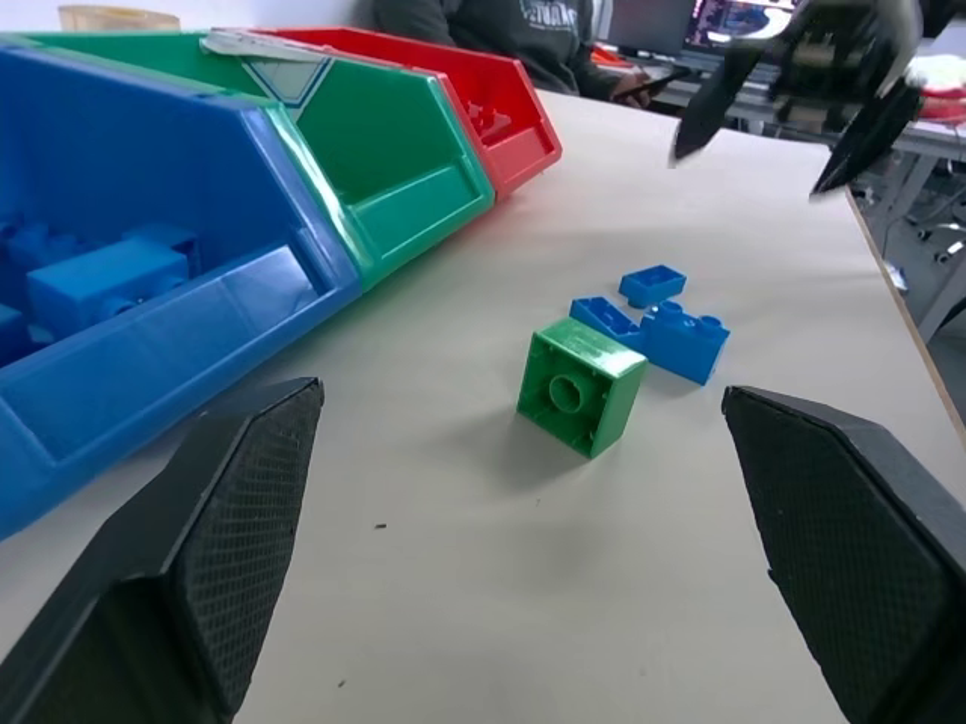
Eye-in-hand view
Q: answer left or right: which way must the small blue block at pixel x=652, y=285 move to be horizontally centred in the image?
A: left
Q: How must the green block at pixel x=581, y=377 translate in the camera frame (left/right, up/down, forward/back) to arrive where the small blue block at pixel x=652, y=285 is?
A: 4.7 centimetres right; 3.9 centimetres up; 9.2 centimetres forward
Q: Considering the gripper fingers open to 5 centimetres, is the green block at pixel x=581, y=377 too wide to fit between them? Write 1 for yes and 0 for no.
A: 0
